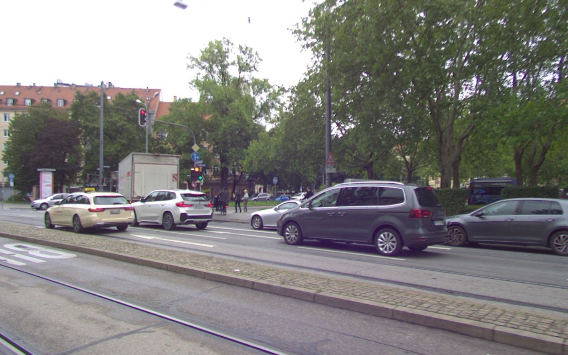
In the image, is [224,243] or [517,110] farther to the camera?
[517,110]

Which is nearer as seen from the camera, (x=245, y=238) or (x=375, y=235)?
(x=375, y=235)

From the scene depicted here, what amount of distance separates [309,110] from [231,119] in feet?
88.2

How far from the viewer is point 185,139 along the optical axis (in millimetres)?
57165

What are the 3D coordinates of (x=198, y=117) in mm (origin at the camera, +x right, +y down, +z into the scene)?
(-13602, -9299, 63107)

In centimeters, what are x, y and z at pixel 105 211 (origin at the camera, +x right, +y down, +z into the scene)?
(-629, 115, 1389)

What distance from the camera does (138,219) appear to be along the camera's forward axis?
16.8 metres

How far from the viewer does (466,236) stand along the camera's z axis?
11491 millimetres

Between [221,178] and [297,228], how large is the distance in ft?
215

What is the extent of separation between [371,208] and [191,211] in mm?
8230

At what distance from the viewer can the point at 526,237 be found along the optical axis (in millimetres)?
10524

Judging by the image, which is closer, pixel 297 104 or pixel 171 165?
pixel 171 165

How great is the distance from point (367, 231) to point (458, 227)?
3.73 metres

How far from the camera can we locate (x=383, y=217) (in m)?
9.33

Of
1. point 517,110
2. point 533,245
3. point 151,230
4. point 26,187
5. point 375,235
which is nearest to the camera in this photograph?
point 375,235

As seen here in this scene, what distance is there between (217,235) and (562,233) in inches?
403

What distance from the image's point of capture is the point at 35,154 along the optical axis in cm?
5016

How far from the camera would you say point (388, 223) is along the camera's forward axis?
9.23 metres

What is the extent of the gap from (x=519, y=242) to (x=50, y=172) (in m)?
51.1

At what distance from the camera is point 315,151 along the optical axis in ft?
111

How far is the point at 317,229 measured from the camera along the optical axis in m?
10.5

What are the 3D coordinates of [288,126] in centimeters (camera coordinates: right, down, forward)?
(35, -403, 3251)

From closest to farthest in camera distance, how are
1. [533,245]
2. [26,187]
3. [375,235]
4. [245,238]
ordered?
[375,235] < [533,245] < [245,238] < [26,187]
